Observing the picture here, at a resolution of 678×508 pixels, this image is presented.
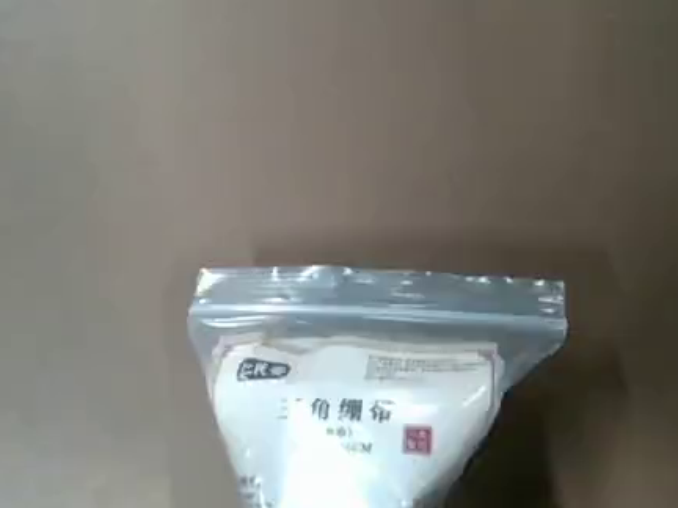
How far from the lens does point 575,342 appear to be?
6.41 inches

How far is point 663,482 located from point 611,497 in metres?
0.015

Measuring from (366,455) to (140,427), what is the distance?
0.294 feet

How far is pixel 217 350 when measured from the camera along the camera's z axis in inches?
5.69

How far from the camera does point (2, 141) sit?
0.183 metres

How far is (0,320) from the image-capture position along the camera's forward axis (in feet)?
0.593

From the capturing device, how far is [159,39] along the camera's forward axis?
179 mm

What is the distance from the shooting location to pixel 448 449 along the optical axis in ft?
0.368

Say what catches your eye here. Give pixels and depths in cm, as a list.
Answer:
- gauze [358,422]: 11.3 cm

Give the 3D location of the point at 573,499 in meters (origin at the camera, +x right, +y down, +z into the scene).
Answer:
(0.066, 0.069, 0.161)

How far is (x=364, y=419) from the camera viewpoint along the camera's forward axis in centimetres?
11.4

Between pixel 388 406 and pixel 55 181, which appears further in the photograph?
pixel 55 181

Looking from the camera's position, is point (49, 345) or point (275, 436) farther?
point (49, 345)

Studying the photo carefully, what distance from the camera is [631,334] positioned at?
0.161 meters

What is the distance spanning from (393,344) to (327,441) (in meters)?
0.025

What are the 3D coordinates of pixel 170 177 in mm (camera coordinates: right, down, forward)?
(-47, -21, 177)
